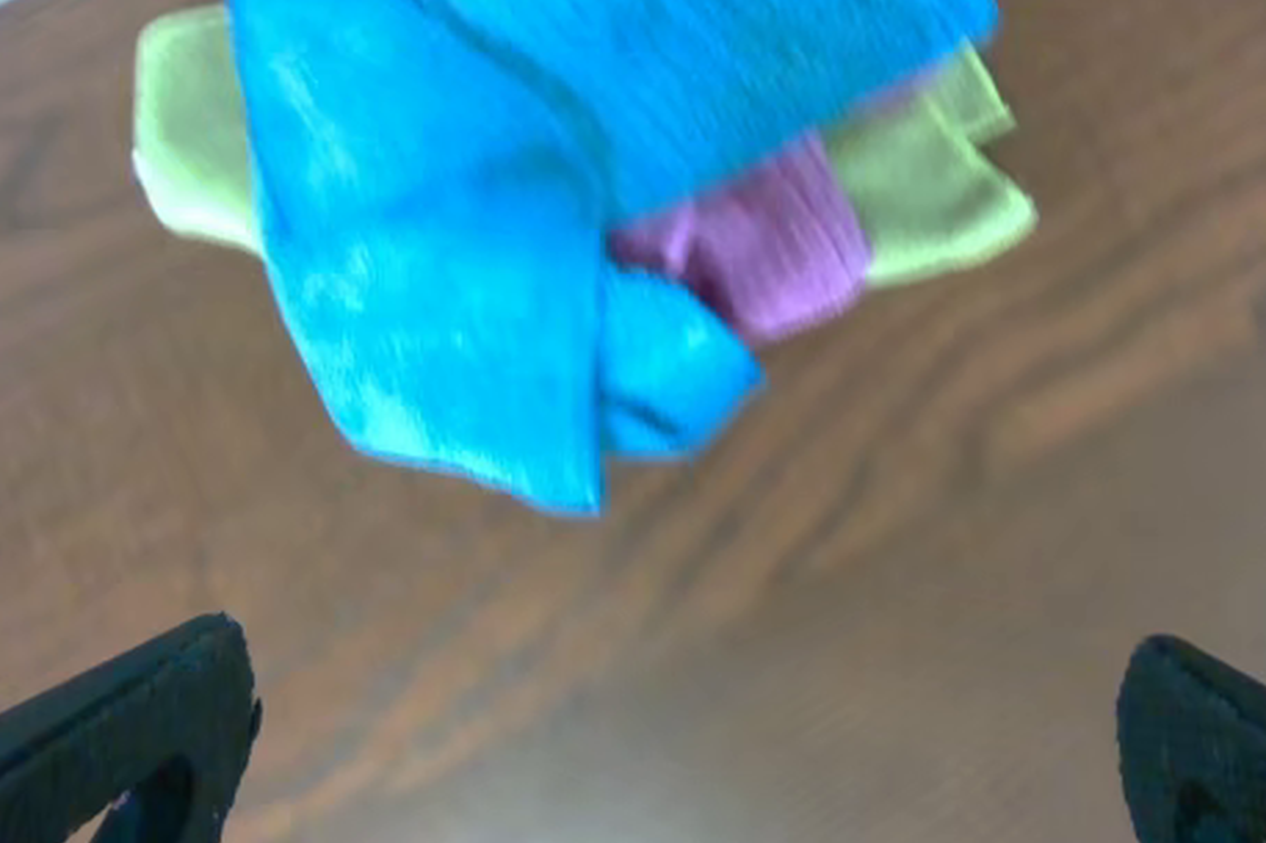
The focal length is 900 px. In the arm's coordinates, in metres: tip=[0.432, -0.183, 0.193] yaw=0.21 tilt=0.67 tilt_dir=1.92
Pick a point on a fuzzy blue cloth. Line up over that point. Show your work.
Fuzzy blue cloth: at (512, 81)
Where the gripper would land: (750, 620)
Offset right in the image ~ -0.062 m
Offset up in the image ~ 0.148 m
Image right, in the arm's axes = (cos(yaw), sin(yaw)) = (cos(0.21), sin(0.21)) = (0.978, 0.208)
Image up, in the arm's axes = (-sin(yaw), cos(yaw)) = (-0.208, 0.978)
Move = offset right * image right + offset up * image up = -0.062 * (0.978, 0.208) + 0.148 * (-0.208, 0.978) = (-0.091, 0.132) m
New position = tip + move = (0.432, -0.183) + (-0.091, 0.132) = (0.341, -0.051) m
Distance to move = sqrt((-0.091)**2 + 0.132**2) = 0.160 m
Lined up before moving (within 0.02 m)? 0.160 >= 0.02, so no
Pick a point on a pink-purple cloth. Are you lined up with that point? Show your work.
Pink-purple cloth: at (764, 250)
Where the gripper would land: (750, 620)
Offset right in the image ~ 0.007 m
Offset up in the image ~ 0.103 m
Image right, in the arm's axes = (cos(yaw), sin(yaw)) = (cos(0.21), sin(0.21)) = (0.978, 0.208)
Image up, in the arm's axes = (-sin(yaw), cos(yaw)) = (-0.208, 0.978)
Move = offset right * image right + offset up * image up = 0.007 * (0.978, 0.208) + 0.103 * (-0.208, 0.978) = (-0.015, 0.102) m
New position = tip + move = (0.432, -0.183) + (-0.015, 0.102) = (0.417, -0.081) m
Distance to move = sqrt((-0.015)**2 + 0.102**2) = 0.103 m
Lined up (within 0.02 m)? 0.103 >= 0.02, so no
